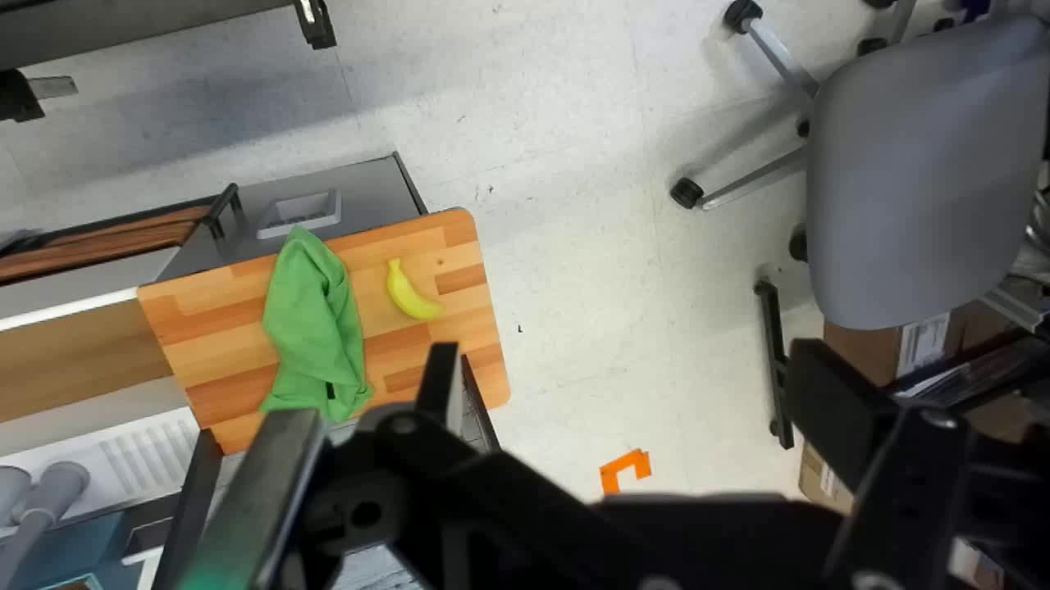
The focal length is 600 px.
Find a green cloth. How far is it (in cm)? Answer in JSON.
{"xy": [316, 336], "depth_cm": 69.5}
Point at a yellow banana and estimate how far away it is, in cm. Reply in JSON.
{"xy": [409, 296], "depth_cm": 72.4}
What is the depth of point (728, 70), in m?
1.314
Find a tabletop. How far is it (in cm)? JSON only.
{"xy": [213, 352], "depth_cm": 71.7}
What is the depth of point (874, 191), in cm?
100.1
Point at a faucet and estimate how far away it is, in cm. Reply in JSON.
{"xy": [61, 488], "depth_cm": 69.3}
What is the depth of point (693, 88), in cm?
131.1
